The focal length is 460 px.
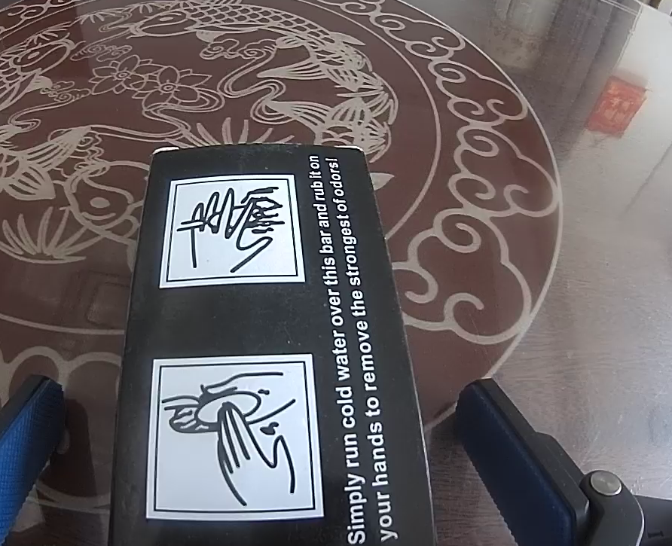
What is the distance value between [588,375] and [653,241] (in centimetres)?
8.3

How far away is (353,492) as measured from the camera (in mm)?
73

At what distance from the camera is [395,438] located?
0.079 metres

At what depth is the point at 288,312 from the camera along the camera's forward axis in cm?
8.9

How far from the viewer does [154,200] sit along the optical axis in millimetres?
101

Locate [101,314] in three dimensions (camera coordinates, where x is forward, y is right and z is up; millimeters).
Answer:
(117, -65, -12)

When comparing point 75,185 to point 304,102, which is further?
point 304,102

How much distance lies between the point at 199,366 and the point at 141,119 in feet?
0.407

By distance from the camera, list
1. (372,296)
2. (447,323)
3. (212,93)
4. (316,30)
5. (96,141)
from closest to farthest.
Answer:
1. (372,296)
2. (447,323)
3. (96,141)
4. (212,93)
5. (316,30)

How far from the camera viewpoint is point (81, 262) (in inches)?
4.93

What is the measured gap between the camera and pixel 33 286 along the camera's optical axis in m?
0.118

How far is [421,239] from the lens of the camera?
148mm

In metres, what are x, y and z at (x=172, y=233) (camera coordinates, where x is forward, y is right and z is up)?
(0.096, -0.035, 0.008)

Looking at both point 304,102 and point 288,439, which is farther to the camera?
point 304,102

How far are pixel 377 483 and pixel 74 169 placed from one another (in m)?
0.144

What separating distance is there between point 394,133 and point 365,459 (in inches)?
5.22

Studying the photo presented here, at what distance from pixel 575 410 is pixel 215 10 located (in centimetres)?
25.0

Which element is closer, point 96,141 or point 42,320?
point 42,320

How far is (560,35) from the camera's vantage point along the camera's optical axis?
26.9cm

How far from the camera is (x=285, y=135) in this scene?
6.54 inches

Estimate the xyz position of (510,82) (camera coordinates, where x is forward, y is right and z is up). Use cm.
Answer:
(21.4, 9.4, 9.5)

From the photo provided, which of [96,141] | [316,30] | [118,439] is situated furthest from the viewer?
[316,30]

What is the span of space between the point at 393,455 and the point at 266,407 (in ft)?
0.079
